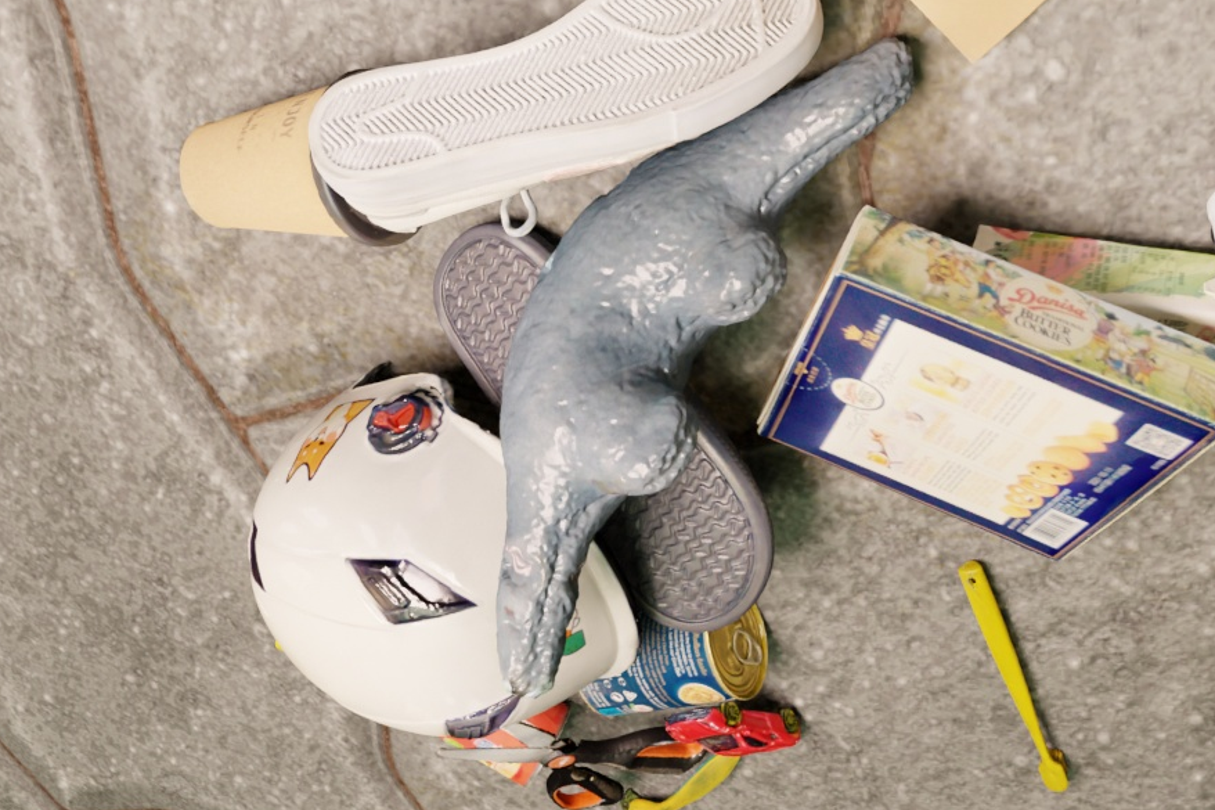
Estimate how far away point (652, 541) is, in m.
0.696
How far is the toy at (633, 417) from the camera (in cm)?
62.3
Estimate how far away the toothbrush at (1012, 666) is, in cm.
79.3
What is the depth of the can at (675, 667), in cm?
83.8
